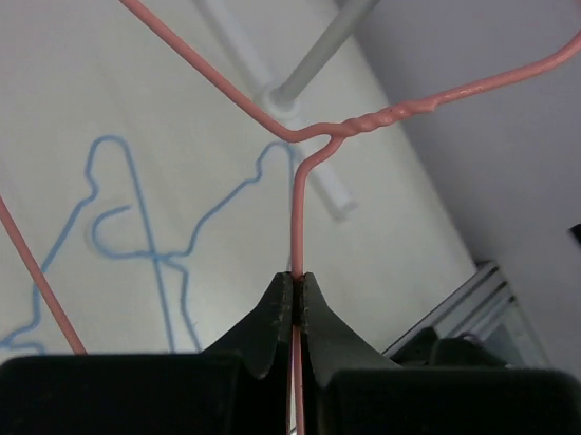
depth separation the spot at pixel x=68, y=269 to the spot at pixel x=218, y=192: 104 millimetres
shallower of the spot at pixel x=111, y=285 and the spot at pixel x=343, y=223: the spot at pixel x=111, y=285
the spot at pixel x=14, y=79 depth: 430 millimetres
